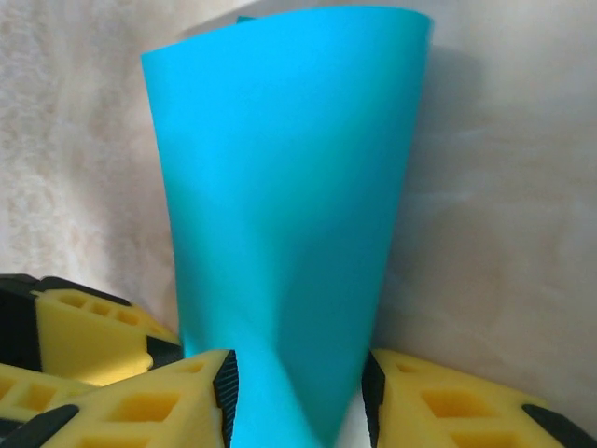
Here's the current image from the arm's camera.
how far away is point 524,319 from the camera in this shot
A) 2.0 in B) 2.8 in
B)
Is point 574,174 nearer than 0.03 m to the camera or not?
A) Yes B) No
B)
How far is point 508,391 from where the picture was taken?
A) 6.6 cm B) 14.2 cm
A)
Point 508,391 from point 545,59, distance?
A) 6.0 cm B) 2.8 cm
A)
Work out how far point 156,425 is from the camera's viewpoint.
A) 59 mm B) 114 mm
A)
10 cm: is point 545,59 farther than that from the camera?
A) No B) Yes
A)
